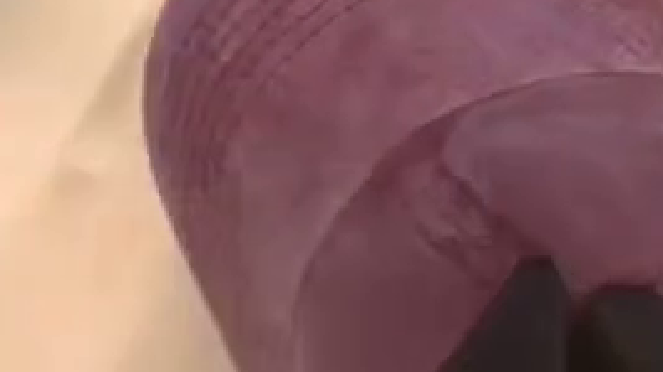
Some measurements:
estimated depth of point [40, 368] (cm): 25.5
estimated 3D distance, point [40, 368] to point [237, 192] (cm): 14.5
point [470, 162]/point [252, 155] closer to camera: point [470, 162]
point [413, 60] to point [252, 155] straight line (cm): 3.1
